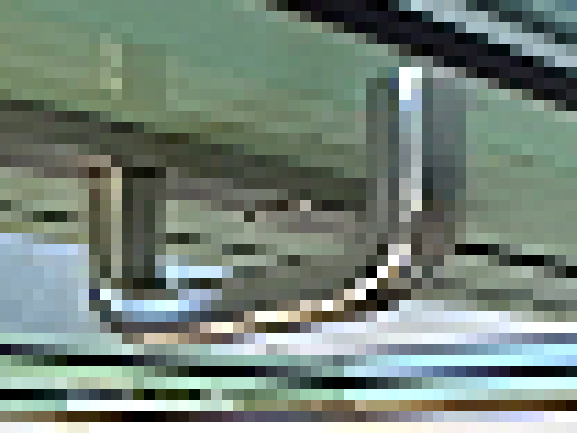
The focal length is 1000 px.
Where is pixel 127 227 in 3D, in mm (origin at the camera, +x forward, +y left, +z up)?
(315, 51, -4)

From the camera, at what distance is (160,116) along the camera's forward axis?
29.8 cm

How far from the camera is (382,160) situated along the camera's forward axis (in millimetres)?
249

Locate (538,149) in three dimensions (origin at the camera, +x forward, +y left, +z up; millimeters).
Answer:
(360, -85, 22)

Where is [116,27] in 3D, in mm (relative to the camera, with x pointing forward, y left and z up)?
(251, 43, 47)

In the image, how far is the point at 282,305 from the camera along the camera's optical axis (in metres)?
0.28

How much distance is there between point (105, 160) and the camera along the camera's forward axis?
0.30 meters

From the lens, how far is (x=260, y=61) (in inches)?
10.82

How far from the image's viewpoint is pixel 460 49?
311mm

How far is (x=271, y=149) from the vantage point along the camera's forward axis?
326 millimetres

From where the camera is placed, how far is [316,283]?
25.9 cm

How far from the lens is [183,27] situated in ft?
0.84
